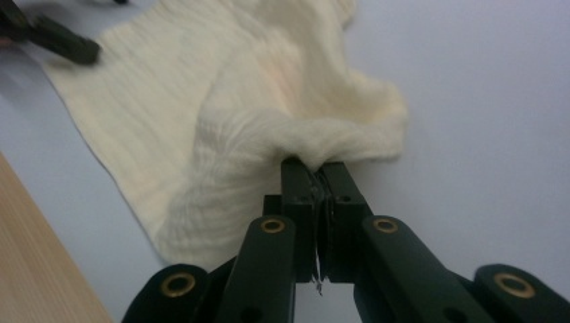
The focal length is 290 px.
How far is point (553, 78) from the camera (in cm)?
20.6
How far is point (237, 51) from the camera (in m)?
0.234
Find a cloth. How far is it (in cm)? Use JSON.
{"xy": [203, 113], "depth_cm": 20.1}
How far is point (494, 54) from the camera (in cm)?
22.1
